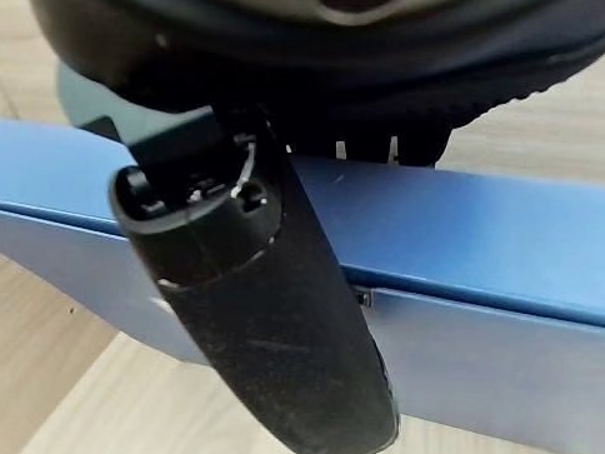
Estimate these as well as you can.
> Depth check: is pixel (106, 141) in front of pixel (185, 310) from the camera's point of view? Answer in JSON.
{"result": false}
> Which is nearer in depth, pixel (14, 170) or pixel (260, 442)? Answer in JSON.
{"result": "pixel (14, 170)"}
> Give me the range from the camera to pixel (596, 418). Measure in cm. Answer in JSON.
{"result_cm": 10.9}
